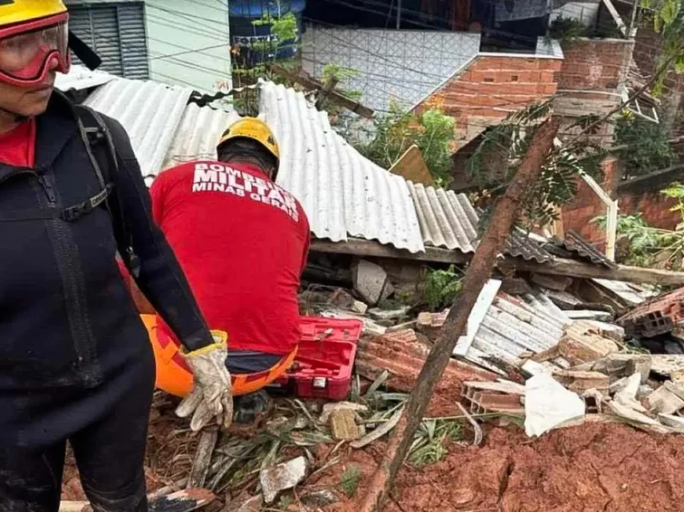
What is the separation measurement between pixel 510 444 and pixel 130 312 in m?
1.96

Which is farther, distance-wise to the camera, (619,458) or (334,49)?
(334,49)

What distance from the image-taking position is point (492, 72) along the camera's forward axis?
12.5 metres

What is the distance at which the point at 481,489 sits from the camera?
304 centimetres

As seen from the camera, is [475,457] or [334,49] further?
[334,49]

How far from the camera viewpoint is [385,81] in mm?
13324

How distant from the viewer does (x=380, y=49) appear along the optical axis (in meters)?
13.3

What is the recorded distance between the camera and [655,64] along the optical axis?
10.8 ft

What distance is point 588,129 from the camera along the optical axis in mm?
3004

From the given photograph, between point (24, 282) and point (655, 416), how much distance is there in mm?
2968

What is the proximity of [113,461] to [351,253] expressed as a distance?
3.44 m

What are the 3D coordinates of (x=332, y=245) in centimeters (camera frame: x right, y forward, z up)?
(-7, 546, 8)

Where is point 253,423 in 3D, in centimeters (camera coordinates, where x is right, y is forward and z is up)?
(-46, 365, -87)

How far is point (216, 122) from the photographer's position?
276 inches

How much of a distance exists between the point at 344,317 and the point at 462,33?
895 cm

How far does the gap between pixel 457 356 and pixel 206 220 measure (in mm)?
1912

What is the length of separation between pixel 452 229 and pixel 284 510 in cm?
373

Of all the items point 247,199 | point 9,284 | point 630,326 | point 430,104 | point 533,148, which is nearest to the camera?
point 9,284

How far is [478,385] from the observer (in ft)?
12.2

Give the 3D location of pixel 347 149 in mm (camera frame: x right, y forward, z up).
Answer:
(59, 7625, 1150)

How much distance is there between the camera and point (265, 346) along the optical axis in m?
3.45

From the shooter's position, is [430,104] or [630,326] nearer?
[630,326]

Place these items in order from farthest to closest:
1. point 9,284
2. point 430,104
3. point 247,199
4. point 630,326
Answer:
point 430,104 > point 630,326 > point 247,199 > point 9,284
